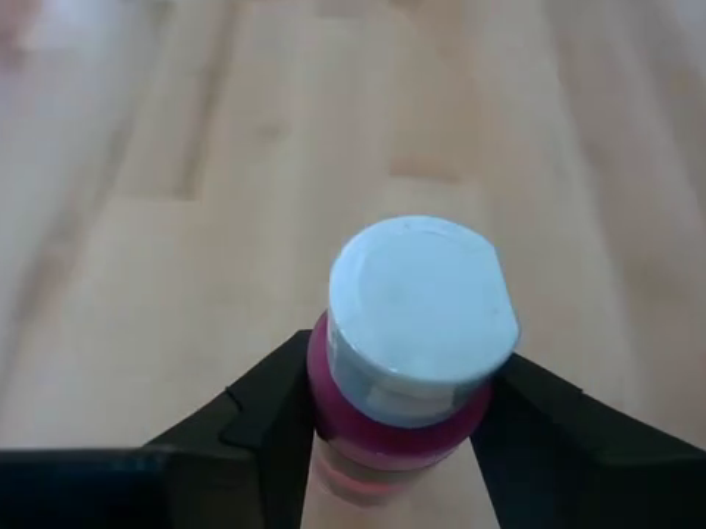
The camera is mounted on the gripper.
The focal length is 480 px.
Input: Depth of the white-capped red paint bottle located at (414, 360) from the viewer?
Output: 2.3 in.
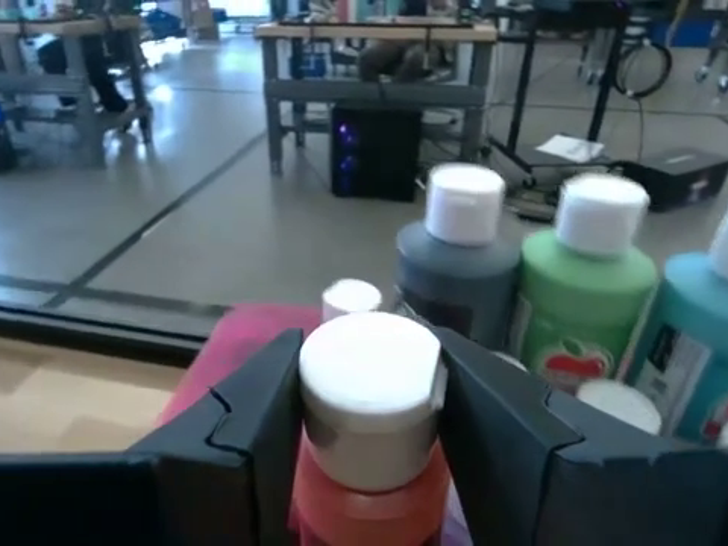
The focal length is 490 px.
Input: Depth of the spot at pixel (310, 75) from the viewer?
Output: 117.4 in.
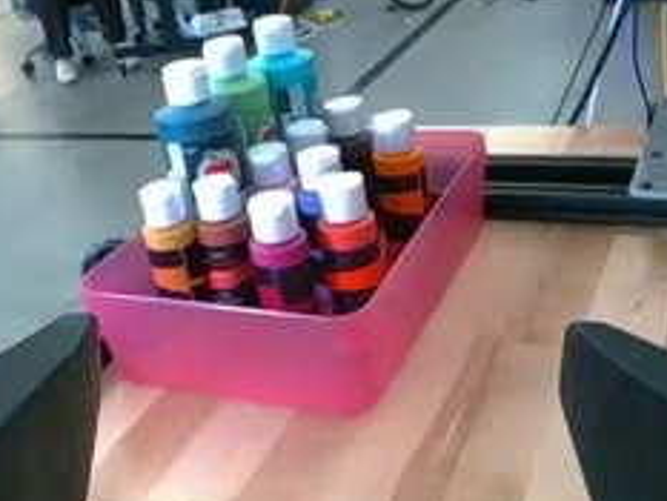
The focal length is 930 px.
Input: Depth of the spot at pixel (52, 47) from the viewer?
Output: 172.1 in.
